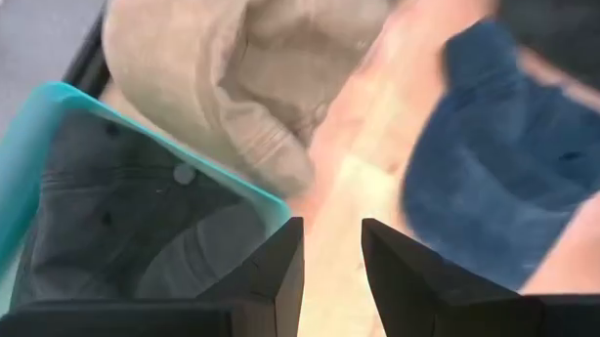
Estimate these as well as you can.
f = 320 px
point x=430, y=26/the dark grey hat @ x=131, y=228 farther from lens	point x=430, y=26
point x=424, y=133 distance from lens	27.9 cm
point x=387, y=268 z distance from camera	8.1 cm
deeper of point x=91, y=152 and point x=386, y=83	point x=386, y=83
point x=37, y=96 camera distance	19.3 cm
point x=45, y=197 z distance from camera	20.7 cm
